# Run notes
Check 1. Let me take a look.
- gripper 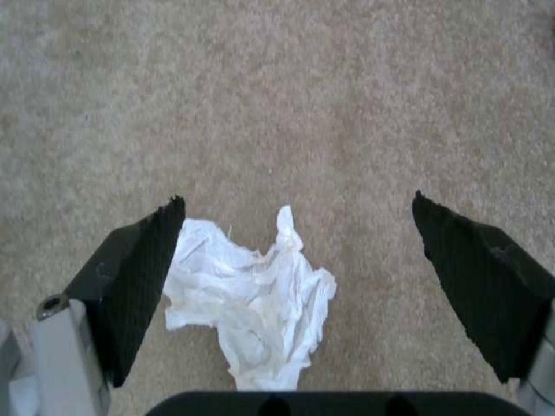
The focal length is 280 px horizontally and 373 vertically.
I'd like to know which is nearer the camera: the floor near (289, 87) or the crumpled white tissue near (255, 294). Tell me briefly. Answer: Closer: the crumpled white tissue
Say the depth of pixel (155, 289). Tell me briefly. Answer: 9.7 cm or so.
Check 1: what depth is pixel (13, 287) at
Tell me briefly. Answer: Its depth is about 17.7 cm.
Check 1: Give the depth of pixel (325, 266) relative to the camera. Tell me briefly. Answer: Maybe 19.4 cm.
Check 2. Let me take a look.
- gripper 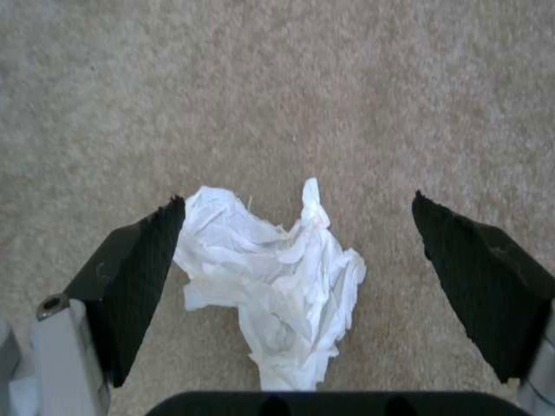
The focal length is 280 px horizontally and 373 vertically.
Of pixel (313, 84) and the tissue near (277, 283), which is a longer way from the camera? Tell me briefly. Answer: Pixel (313, 84) is more distant.
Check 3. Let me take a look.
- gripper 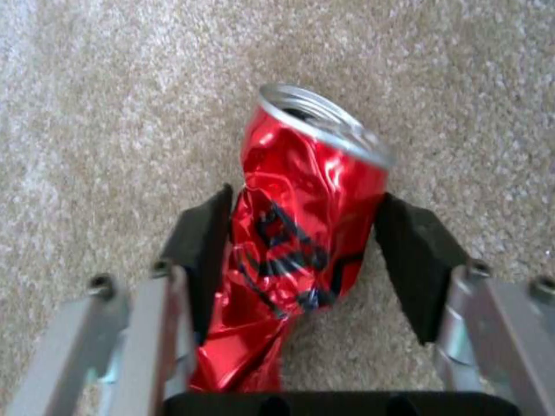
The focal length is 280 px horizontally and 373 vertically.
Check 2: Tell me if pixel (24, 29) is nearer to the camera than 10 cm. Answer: No
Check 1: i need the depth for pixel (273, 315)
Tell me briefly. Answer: Depth: 16.8 cm.
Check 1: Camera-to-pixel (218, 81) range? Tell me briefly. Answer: Estimated at 23.8 cm.
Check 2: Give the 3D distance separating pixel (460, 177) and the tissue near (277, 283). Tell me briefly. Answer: It's about 14.1 cm.
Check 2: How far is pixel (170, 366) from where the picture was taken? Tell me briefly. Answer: Around 15.2 cm.
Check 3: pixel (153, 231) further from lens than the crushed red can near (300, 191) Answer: Yes
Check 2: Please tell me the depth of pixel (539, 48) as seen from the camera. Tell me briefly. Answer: Maybe 23.2 cm.
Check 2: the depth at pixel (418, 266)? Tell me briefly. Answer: Pixel (418, 266) sits about 17.6 cm away.
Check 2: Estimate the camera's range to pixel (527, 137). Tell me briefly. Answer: That's 20.8 cm.
